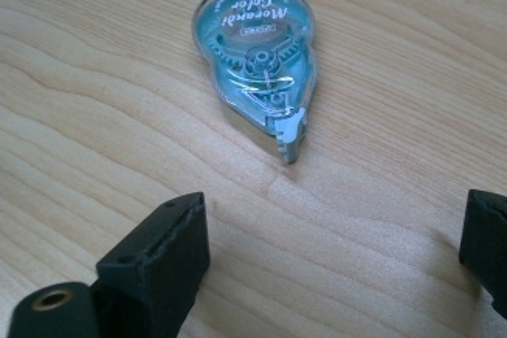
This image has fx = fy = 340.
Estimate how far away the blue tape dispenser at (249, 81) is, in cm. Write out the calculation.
True span ≈ 3.9 cm
Edges: (214, 81), (315, 81)
Apparent span = 315 − 214 = 101 px
Depth = focal length × true span ÷ apparent span = 340 × 3.9 ÷ 101 = 13.1 cm
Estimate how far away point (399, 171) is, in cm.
11.9
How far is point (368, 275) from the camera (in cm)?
10.1
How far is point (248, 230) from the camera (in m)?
0.11
